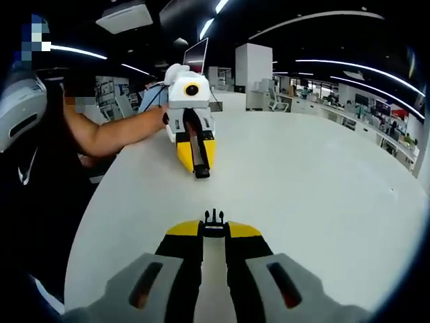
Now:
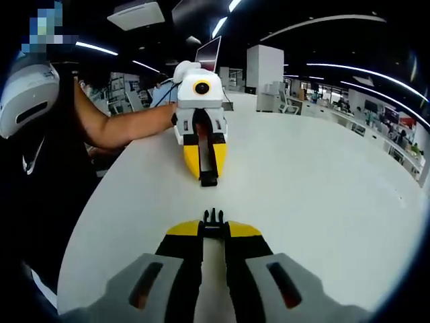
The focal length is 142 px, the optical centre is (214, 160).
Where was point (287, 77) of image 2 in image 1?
[276, 74]
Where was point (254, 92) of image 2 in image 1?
[243, 90]
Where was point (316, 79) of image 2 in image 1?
[305, 75]
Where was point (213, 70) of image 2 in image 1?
[201, 72]
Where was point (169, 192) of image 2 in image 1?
[165, 191]
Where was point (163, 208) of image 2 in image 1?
[160, 205]
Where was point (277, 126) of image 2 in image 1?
[267, 123]
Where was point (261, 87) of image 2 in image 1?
[250, 85]
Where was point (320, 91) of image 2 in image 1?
[310, 87]
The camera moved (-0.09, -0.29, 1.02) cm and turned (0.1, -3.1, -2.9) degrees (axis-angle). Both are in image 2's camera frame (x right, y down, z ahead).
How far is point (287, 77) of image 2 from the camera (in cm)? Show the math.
Match in image 1: (276, 74)
Lens distortion: too large to triangulate
Depth by eye ≈ 462.7 cm
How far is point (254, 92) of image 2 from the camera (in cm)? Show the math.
Match in image 1: (243, 90)
Lens distortion: too large to triangulate
Depth by eye ≈ 420.0 cm
